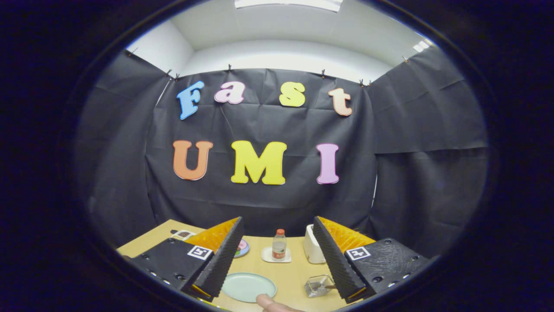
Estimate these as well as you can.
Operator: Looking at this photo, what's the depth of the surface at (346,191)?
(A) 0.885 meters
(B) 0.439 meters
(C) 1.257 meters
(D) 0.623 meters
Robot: (A) 0.885 meters
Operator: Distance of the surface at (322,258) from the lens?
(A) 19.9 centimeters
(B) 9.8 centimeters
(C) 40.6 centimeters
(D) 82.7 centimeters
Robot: (C) 40.6 centimeters
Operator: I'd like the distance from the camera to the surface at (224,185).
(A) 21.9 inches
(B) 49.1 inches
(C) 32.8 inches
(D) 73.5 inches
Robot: (C) 32.8 inches
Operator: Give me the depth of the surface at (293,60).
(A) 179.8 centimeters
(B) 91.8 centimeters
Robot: (B) 91.8 centimeters
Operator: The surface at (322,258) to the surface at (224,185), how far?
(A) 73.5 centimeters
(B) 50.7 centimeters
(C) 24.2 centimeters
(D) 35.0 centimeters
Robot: (A) 73.5 centimeters
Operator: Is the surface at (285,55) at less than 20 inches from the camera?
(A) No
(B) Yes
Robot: (A) No
